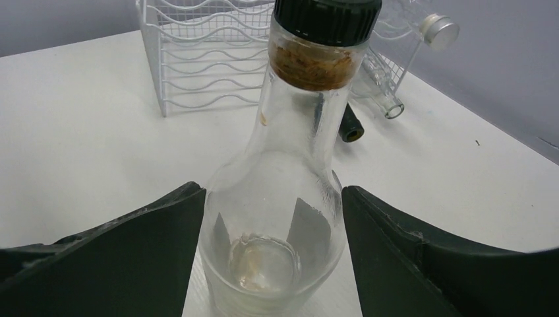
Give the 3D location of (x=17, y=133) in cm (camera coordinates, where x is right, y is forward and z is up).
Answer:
(-31.2, 33.7, 2.9)

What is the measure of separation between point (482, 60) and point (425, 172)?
10.33 inches

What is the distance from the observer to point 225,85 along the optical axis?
17.56 inches

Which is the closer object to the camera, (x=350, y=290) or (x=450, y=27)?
(x=350, y=290)

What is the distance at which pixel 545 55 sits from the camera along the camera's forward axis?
0.423m

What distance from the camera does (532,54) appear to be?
0.433 metres

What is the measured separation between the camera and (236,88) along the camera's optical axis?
1.463ft

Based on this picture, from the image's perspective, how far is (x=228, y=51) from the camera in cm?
50.6

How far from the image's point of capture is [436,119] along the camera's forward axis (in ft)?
1.532

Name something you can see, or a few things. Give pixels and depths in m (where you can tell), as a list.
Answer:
- brown crust [310,66]: 0.081 m
- clear wine bottle [300,132]

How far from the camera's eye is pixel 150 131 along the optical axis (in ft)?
1.204

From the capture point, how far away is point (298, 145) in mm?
107

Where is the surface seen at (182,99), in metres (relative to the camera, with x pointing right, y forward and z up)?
(-0.138, 0.414, 0.084)

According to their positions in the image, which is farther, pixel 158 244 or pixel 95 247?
pixel 158 244

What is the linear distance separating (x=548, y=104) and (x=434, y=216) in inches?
11.97

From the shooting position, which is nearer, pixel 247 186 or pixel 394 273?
pixel 394 273

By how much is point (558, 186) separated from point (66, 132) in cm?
66.8

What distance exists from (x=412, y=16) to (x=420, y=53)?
0.254 meters
